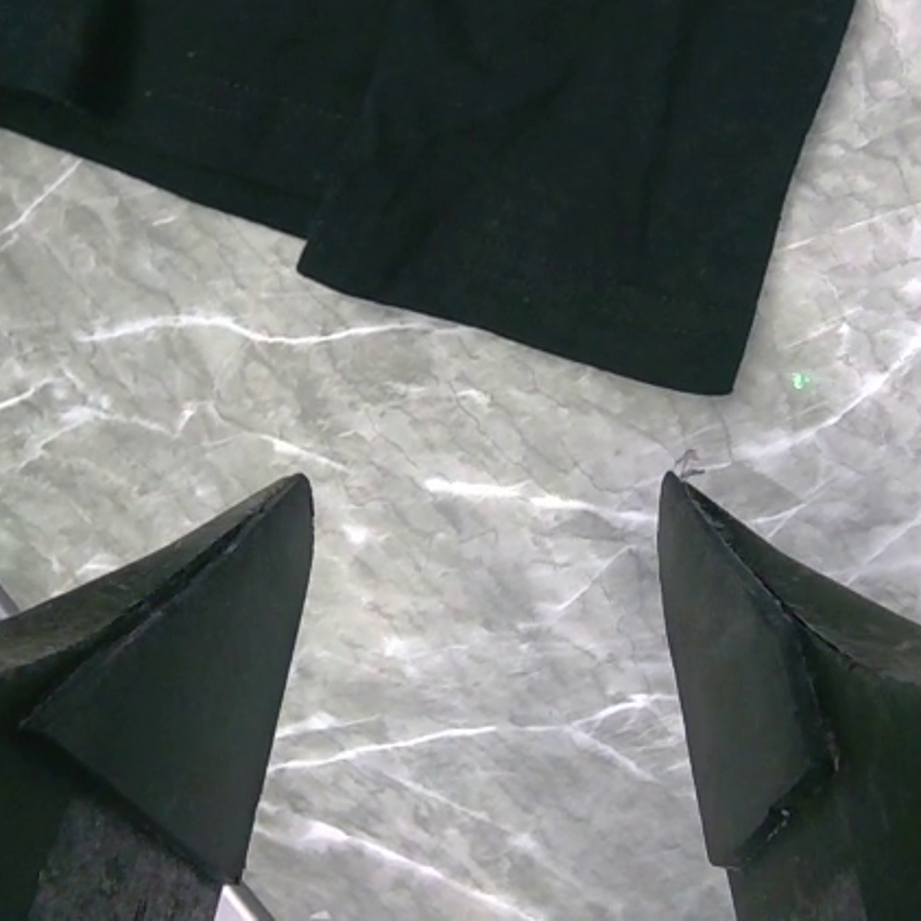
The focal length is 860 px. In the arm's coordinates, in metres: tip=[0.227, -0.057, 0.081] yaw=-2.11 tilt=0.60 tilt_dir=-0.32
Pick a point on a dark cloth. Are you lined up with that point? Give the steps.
Dark cloth: pixel (524, 97)
Where the gripper would land, going straight down: (534, 383)
Error right in the image ≈ -0.001 m
Error up in the image ≈ 0.068 m
Image right, in the arm's axes = (cos(yaw), sin(yaw)) = (cos(-2.11), sin(-2.11)) = (-0.513, -0.858)
Image up, in the arm's axes = (-sin(yaw), cos(yaw)) = (0.858, -0.513)
Move = error right * image right + error up * image up = -0.001 * (-0.513, -0.858) + 0.068 * (0.858, -0.513) = (0.059, -0.034) m
New position = tip + move = (0.227, -0.057) + (0.059, -0.034) = (0.286, -0.091) m
Length of the move = sqrt(0.059^2 + (-0.034)^2) = 0.068 m
Lined up (within 0.02 m)? 0.068 >= 0.02, so no
